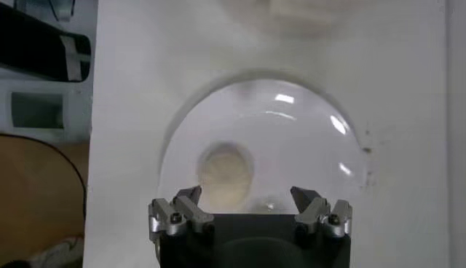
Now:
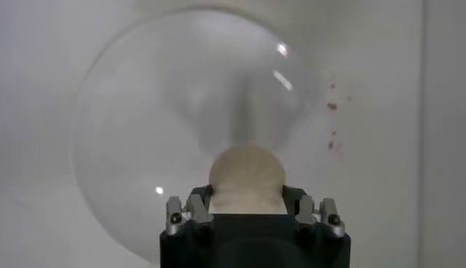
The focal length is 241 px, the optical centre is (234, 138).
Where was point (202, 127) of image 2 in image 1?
[260, 170]
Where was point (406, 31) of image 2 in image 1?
[435, 78]
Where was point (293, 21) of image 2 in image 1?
[334, 76]
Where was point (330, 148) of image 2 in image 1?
[367, 185]
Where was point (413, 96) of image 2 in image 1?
[442, 135]
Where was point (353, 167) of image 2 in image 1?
[389, 200]
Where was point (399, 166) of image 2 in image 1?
[431, 199]
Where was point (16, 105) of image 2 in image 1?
[118, 155]
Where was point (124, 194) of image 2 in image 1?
hidden
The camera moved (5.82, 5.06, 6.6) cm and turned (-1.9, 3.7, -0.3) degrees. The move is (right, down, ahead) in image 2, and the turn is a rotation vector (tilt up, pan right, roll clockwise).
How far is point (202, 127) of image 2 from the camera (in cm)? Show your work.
Match in image 1: (260, 170)
Lens distortion: small
With the camera's turn undone = (260, 170) rotated by (1.9, -3.7, 0.3) degrees = (244, 162)
Shift in x = 244 - 202 = 42 px
Pixels from centre = 244 - 234 = 10 px
Depth = (focal length * move right - pixels from centre * move ahead) / shift = (241 * 5.82 - 10 * 6.6) / 42 = (1402.62 - 66) / 42 = 1336.62 / 42 = 31.8 cm
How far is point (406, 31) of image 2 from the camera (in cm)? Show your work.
Match in image 1: (435, 78)
Lens distortion: small
With the camera's turn undone = (435, 78) rotated by (1.9, -3.7, 0.3) degrees = (412, 74)
Shift in y = 74 - 31 = 43 px
Pixels from centre = 74 - 138 = -64 px
Depth = (focal length * move down - pixels from centre * move ahead) / shift = (241 * 5.06 - (-64) * 6.6) / 43 = (1219.46 - (-422.4)) / 43 = 1641.86 / 43 = 38.2 cm
